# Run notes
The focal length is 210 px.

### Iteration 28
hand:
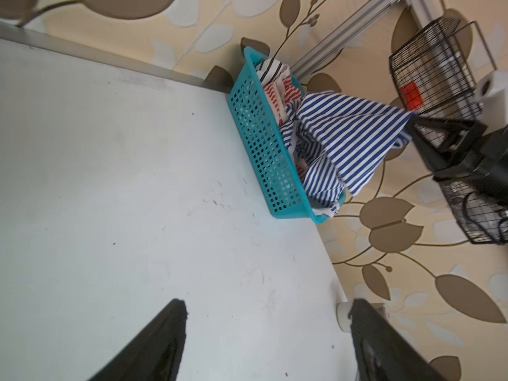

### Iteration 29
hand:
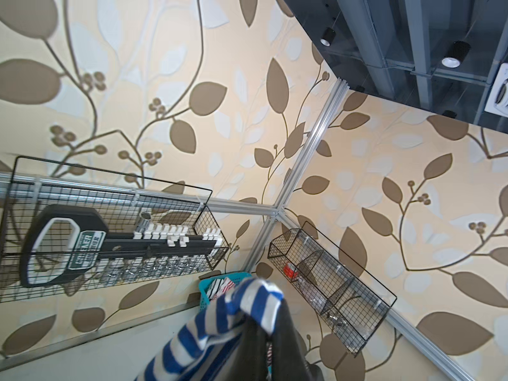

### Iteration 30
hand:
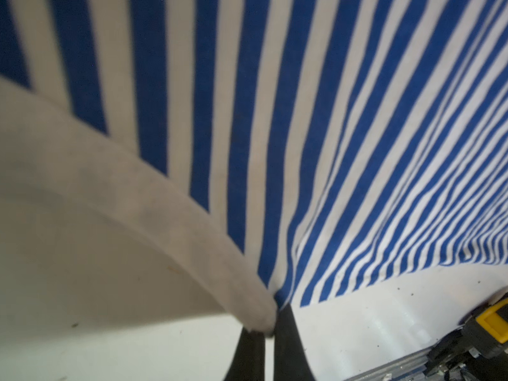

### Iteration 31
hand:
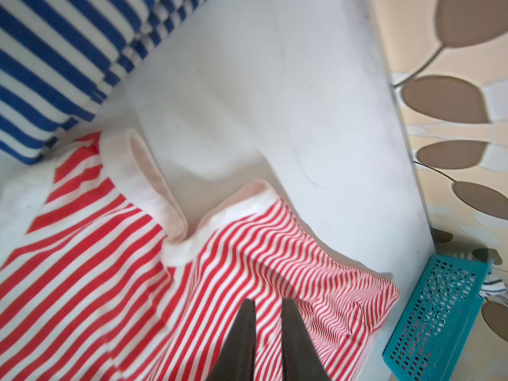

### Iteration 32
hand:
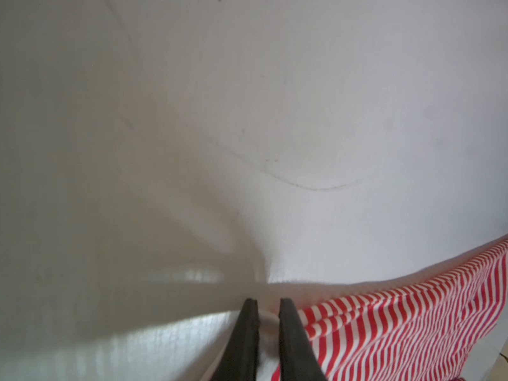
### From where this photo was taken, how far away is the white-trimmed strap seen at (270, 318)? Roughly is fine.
approximately 10 cm

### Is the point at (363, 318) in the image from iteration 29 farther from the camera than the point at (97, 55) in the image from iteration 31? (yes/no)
yes

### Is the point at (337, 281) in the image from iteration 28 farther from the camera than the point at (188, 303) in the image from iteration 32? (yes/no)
yes

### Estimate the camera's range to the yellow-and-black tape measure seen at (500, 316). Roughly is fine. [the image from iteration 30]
approximately 21 cm

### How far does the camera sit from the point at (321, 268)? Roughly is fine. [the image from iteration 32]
approximately 12 cm

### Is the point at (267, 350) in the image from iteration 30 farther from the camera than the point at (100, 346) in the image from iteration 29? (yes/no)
no

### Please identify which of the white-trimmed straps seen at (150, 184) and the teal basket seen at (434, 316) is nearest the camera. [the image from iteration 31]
the white-trimmed straps

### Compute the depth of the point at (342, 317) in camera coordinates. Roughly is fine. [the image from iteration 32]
approximately 13 cm

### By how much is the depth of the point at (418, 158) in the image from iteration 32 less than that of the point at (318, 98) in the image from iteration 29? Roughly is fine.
62 cm

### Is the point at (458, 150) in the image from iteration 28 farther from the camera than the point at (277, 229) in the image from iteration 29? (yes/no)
no

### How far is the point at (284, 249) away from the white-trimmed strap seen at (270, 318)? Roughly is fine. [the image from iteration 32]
approximately 3 cm

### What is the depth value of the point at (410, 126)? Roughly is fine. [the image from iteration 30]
approximately 6 cm

